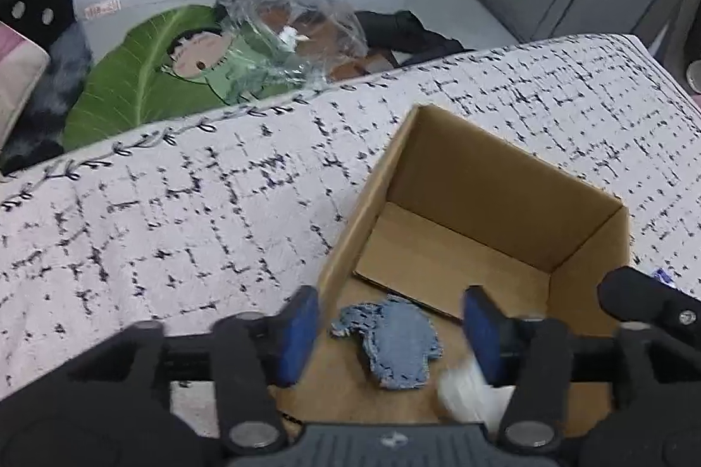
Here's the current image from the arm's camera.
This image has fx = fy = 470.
Pulling the open cardboard box at [498, 205] to centre it in the picture: is the leading edge its left or right side? Left
If you were moving the green leaf-shaped cushion at [152, 74] instead, would you move it right or left, as the camera sees it, to put it dead centre? Right
